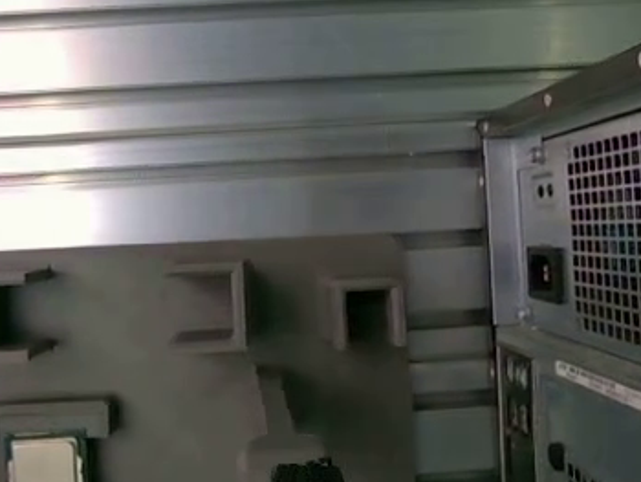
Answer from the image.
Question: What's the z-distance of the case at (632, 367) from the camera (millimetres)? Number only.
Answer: 252

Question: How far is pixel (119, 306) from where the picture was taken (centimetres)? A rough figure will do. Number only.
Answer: 34

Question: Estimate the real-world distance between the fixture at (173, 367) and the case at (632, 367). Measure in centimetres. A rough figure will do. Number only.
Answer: 20

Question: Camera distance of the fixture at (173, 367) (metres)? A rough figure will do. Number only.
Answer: 0.35

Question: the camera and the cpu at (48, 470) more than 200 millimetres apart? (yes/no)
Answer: Yes.

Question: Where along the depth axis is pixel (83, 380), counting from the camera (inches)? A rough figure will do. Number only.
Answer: 13

